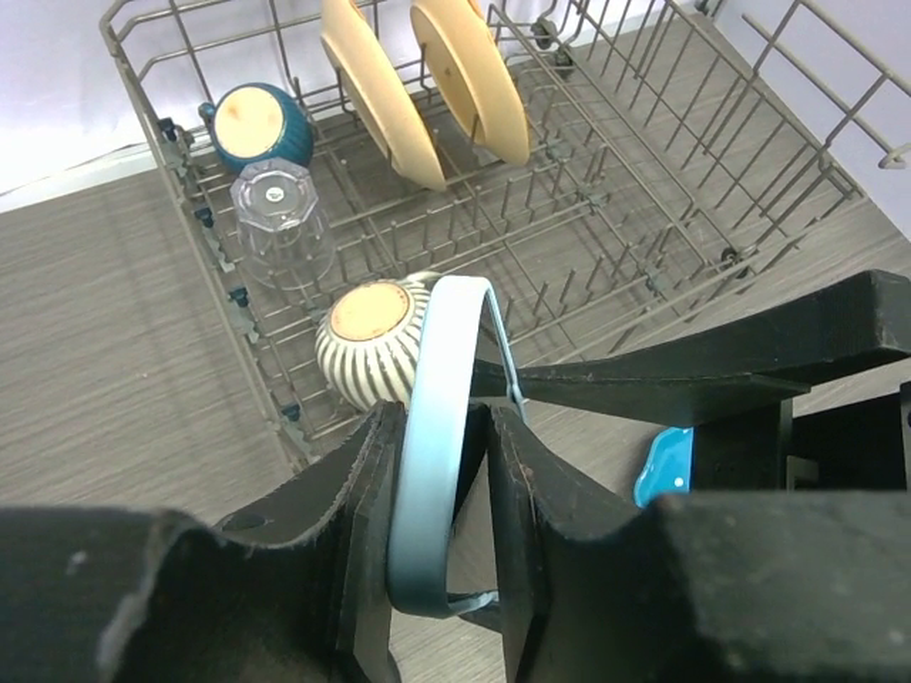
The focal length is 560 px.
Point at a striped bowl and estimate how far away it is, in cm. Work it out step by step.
Position in the image: (367, 337)
Opposite edges: (354, 404), (383, 281)
Size in pixels = sqrt((383 - 354)^2 + (404 - 281)^2) = 126 px
Actual size ≈ 9.2 cm
Distance from the camera = focal length * actual size / size in pixels = 560 * 9.2 / 126 = 40.9 cm
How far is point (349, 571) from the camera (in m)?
0.072
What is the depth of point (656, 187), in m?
0.637
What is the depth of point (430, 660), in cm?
42.8
